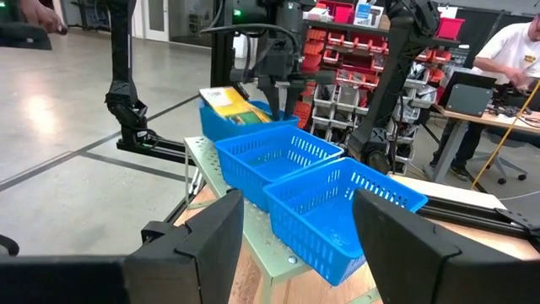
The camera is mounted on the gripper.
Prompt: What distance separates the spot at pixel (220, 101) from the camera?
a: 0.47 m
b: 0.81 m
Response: a

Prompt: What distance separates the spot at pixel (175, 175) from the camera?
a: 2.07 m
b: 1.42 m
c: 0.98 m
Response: a

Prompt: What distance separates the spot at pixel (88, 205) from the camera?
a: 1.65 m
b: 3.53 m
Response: a

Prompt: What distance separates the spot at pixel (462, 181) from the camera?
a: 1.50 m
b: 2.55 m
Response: b

